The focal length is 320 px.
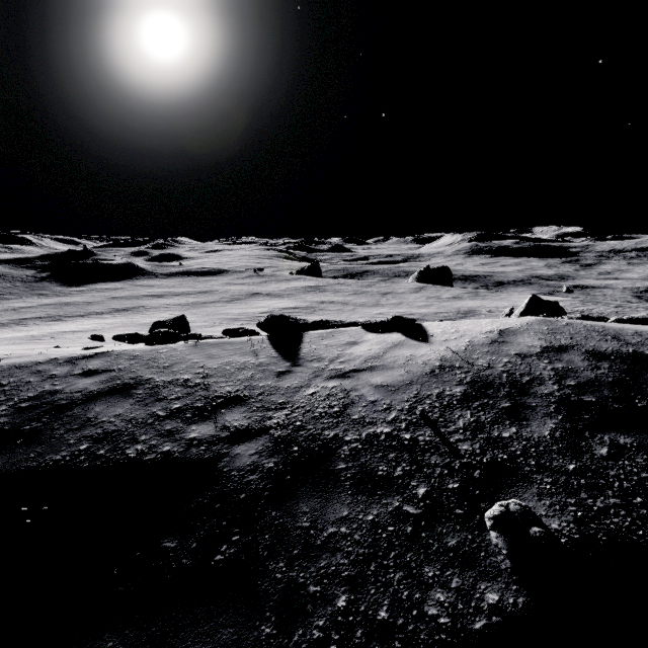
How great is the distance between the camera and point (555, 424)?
4379 mm

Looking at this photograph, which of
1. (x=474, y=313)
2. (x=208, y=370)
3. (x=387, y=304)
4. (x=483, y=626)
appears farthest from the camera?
(x=387, y=304)

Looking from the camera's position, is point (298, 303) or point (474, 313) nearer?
point (474, 313)

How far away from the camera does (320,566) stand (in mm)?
3059

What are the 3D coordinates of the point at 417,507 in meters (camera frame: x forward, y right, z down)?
(3.45, 1.00, 1.96)

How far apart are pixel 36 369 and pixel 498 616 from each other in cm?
872

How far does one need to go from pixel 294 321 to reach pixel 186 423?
16.0 ft

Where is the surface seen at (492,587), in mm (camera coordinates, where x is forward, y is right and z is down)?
(2740, 1426, 2231)

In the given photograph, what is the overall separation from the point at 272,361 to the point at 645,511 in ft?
19.6

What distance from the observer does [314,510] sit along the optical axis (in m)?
3.56

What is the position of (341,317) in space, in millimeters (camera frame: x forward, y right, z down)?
(51031, 2791, -1037)

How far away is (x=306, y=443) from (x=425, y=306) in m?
60.6

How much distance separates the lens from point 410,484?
3725mm

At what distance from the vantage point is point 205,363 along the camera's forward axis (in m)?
7.09

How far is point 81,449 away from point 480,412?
577cm

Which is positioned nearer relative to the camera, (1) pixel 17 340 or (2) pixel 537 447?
(2) pixel 537 447

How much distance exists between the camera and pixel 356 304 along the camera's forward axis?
64.4 meters

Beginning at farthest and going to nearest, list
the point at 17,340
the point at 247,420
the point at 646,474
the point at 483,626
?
the point at 17,340 > the point at 247,420 > the point at 646,474 > the point at 483,626

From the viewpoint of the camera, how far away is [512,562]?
9.46 feet

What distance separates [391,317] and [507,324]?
2.68 meters

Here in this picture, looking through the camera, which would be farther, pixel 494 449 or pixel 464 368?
pixel 464 368

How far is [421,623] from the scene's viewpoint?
8.52 ft

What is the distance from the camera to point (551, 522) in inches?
125
